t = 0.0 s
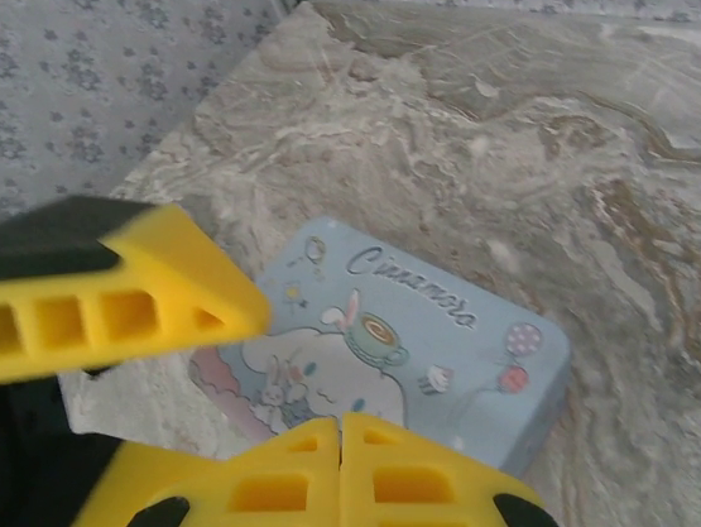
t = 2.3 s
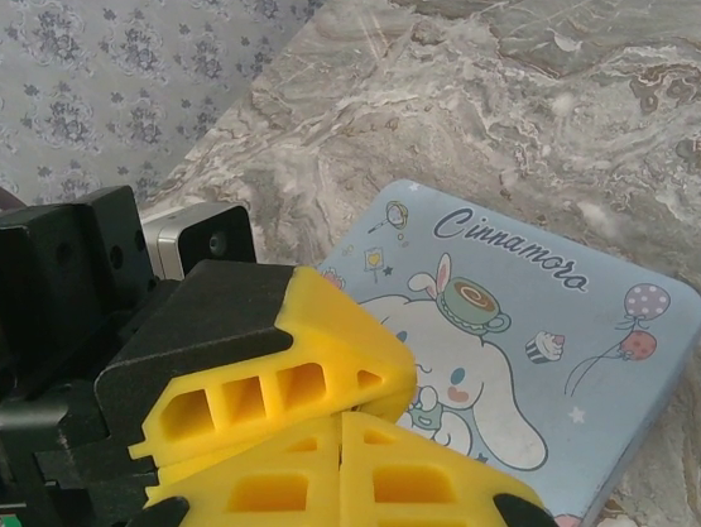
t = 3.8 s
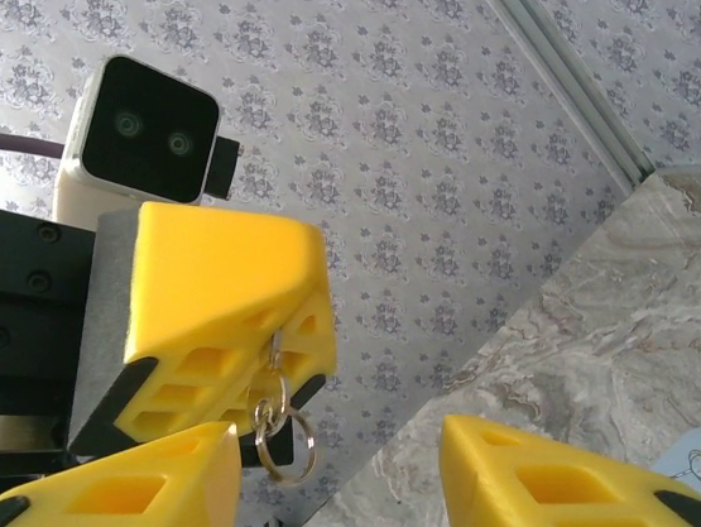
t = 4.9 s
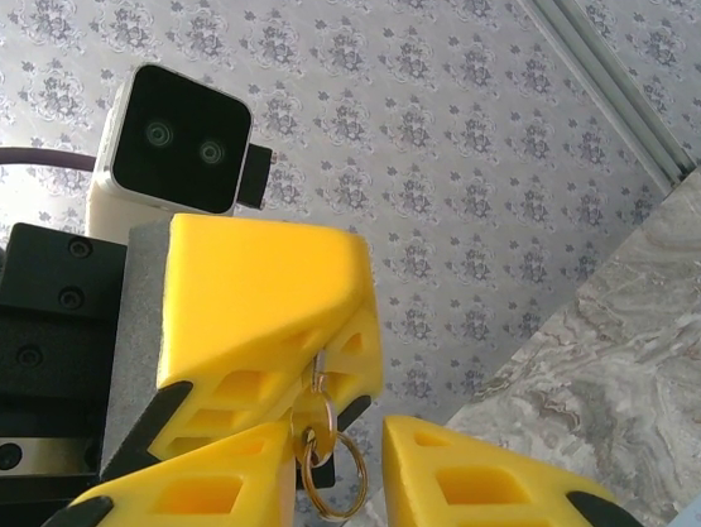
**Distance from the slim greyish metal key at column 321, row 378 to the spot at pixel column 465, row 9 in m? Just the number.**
0.665

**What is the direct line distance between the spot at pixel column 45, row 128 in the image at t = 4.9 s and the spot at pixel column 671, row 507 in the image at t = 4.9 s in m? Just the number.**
0.718

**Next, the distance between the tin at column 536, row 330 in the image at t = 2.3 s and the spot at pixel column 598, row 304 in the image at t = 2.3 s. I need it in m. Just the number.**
0.028

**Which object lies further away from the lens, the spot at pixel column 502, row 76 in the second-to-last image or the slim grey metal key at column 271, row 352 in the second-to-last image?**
spot at pixel column 502, row 76 in the second-to-last image

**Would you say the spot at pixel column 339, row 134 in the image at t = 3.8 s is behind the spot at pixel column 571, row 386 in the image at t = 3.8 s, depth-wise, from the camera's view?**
yes

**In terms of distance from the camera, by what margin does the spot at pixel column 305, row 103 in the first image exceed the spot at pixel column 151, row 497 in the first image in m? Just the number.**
0.390

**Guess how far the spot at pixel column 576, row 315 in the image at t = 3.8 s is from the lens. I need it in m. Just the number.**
0.578

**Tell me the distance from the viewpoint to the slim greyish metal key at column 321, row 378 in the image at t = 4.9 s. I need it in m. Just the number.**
0.098

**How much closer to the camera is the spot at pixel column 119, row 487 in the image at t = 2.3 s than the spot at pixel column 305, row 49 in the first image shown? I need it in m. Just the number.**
0.486

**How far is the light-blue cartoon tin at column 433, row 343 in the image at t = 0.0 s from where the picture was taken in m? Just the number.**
0.243

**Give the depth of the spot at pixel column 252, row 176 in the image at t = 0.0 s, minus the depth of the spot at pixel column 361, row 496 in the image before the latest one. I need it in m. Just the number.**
-0.116

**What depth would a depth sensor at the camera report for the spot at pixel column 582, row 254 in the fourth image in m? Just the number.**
0.720

